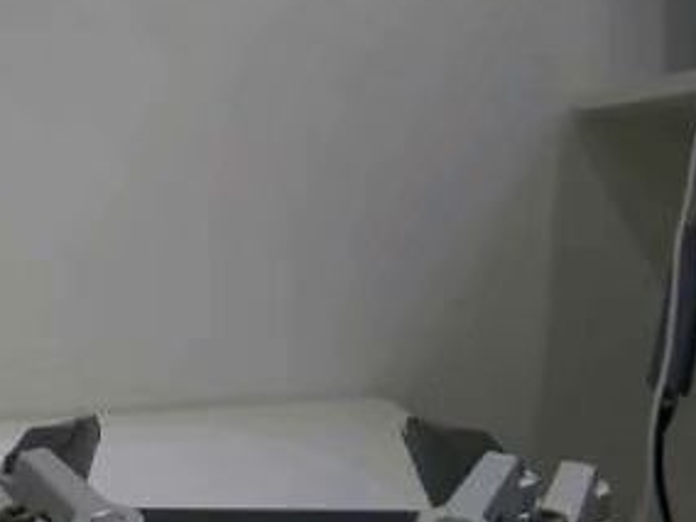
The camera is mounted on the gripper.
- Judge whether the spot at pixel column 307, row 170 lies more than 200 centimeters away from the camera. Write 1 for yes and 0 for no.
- 0
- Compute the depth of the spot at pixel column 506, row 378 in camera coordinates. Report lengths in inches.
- around 33.9 inches
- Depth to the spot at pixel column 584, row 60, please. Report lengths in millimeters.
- around 854 millimeters
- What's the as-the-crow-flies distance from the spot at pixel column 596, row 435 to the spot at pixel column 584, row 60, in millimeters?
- around 393 millimeters
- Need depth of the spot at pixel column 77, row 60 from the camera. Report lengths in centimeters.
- around 66.6 centimeters
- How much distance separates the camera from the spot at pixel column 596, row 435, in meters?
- around 0.909 meters
